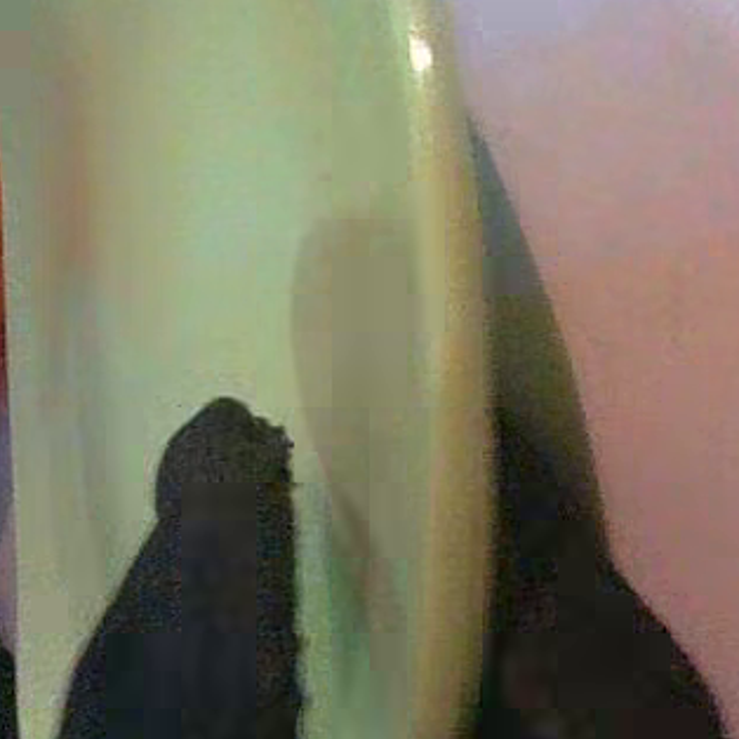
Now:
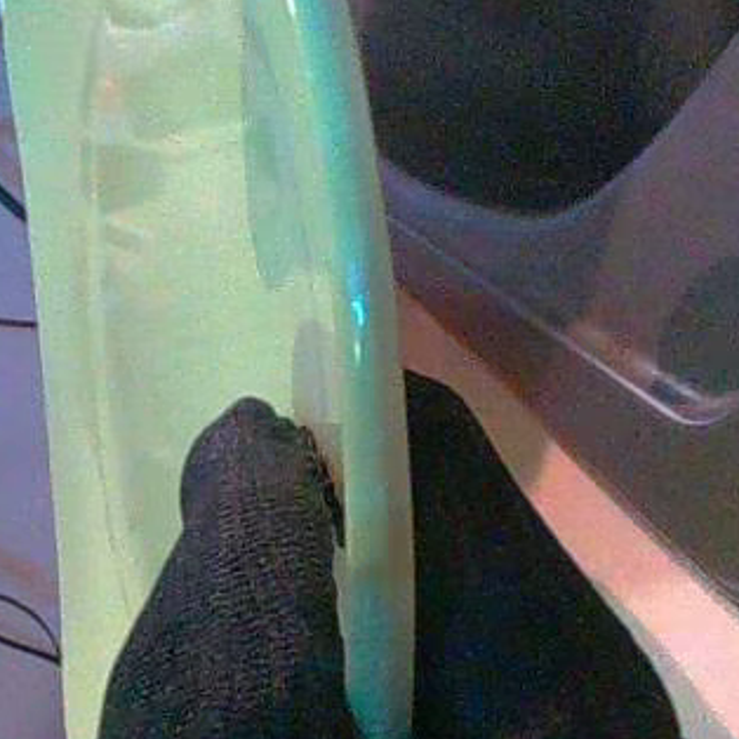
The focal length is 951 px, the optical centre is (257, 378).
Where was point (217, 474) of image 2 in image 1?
on the gripper
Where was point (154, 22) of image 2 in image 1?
out of view
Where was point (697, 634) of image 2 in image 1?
out of view
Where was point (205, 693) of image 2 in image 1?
on the gripper
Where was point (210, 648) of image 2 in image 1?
on the gripper
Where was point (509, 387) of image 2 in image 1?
out of view
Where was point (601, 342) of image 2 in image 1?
out of view
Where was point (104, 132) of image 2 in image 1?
out of view
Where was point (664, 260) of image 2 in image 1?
out of view
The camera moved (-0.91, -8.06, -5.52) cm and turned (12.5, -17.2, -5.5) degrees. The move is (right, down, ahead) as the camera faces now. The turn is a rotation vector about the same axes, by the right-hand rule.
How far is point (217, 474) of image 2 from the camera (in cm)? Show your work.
Same point in image 1: it moves with the camera, so can't triangulate
Depth ≈ 7.9 cm
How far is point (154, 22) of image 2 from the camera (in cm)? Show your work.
Same point in image 1: out of view, so can't triangulate
Depth ≈ 16.3 cm
